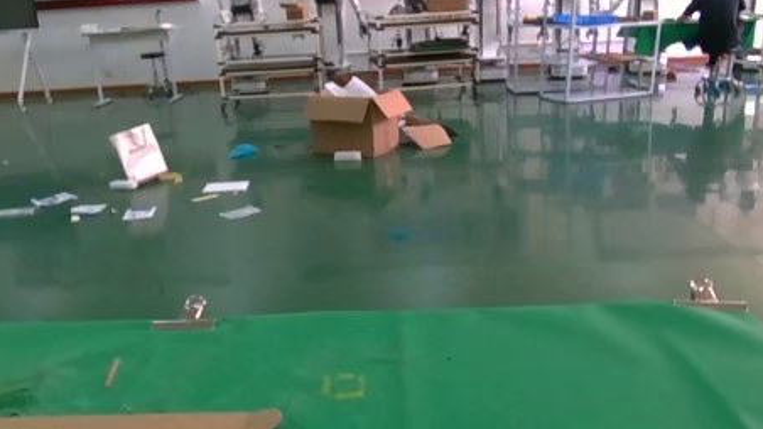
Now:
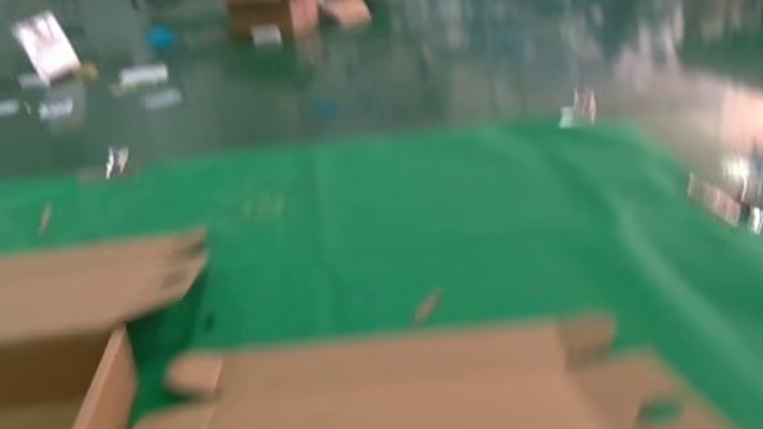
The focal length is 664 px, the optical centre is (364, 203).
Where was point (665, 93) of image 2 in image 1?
[752, 240]
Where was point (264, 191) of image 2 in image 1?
[345, 365]
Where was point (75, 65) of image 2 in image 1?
[162, 172]
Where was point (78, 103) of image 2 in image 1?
[160, 208]
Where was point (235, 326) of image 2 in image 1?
out of view
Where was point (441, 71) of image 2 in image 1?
[519, 204]
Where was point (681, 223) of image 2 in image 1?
out of view
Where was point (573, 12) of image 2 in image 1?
[655, 149]
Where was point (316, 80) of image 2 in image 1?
[392, 203]
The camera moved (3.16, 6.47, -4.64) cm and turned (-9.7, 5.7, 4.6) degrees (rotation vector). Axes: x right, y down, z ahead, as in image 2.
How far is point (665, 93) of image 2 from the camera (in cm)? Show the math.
Match in image 1: (752, 240)
Lens distortion: small
With the camera's turn undone = (752, 240) rotated by (9.7, -5.7, -4.6) degrees = (668, 101)
Shift in y = 101 - 93 = 8 px, too small to triangulate
Depth by eye ≈ 327.9 cm
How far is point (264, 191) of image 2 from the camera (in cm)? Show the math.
Match in image 1: (345, 365)
Lens distortion: small
With the camera's turn undone = (345, 365) rotated by (9.7, -5.7, -4.6) degrees = (288, 254)
Shift in y = 254 - 191 = 63 px
Pixels from centre = 254 - 203 = 51 px
Depth = (focal length × move down - pixels from centre × move ahead) / shift = (664 × 6.47 - 51 × (-4.64)) / 63 = (4296.08 - (-236.64)) / 63 = 4532.72 / 63 = 71.9 cm
